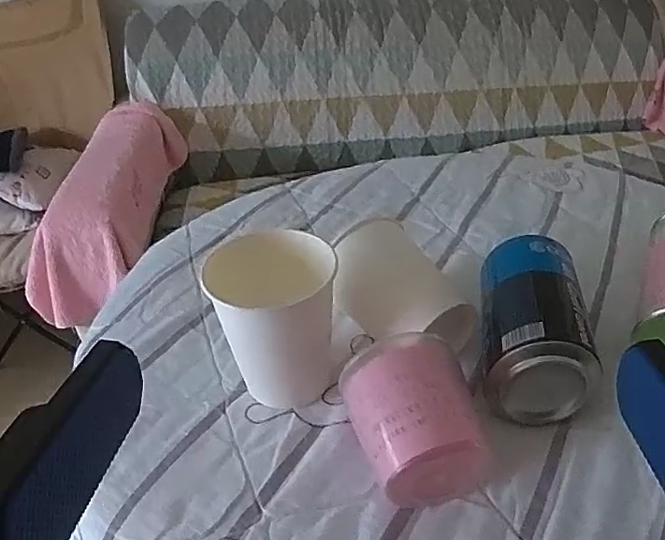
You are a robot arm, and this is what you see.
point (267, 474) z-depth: 0.3 m
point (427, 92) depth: 1.5 m
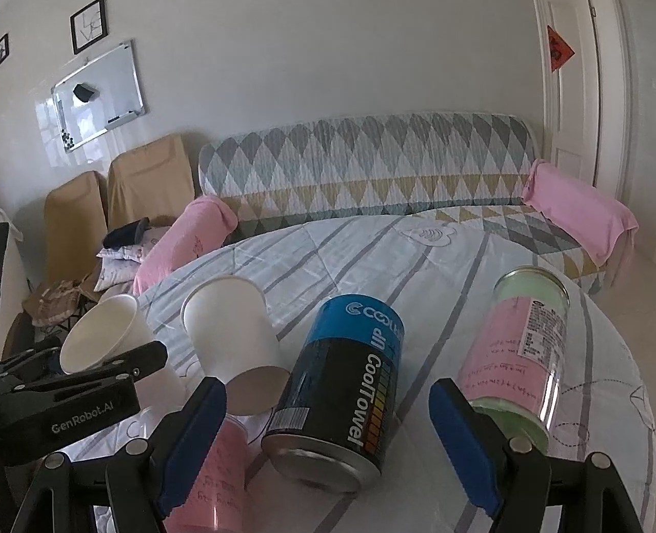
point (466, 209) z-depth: 1.3 m
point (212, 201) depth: 1.2 m
